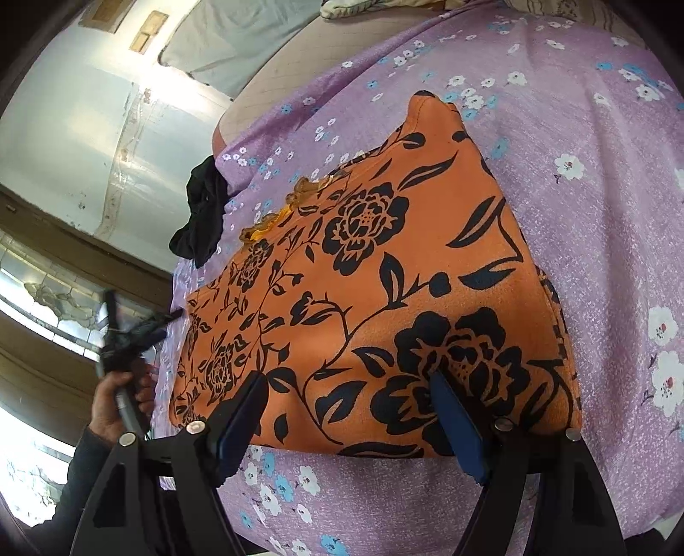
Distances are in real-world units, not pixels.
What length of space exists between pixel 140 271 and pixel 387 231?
1.434 meters

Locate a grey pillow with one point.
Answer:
(240,38)

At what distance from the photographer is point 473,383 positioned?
0.300ft

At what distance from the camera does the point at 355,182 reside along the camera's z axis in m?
0.215

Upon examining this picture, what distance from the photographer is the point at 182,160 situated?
78.5cm

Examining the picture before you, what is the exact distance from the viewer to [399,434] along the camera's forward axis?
0.099m

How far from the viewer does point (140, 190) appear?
2.773ft

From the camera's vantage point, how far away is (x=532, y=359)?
0.077m

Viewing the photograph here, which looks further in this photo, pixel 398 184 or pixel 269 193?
pixel 269 193

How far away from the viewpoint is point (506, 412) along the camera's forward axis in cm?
7.9

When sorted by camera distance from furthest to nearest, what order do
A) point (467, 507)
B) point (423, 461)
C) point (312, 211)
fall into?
point (312, 211), point (423, 461), point (467, 507)

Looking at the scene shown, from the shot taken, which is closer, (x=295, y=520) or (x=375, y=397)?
(x=375, y=397)

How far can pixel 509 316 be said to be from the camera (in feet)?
0.283

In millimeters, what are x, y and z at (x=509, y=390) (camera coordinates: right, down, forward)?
(61, 34, 80)

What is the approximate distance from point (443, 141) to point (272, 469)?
26.3cm

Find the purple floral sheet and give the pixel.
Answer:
[599, 213]

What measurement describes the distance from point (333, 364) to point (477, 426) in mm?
81

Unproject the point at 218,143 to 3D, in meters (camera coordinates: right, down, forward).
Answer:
(-0.350, -0.432, 0.564)

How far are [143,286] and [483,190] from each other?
57.84 inches
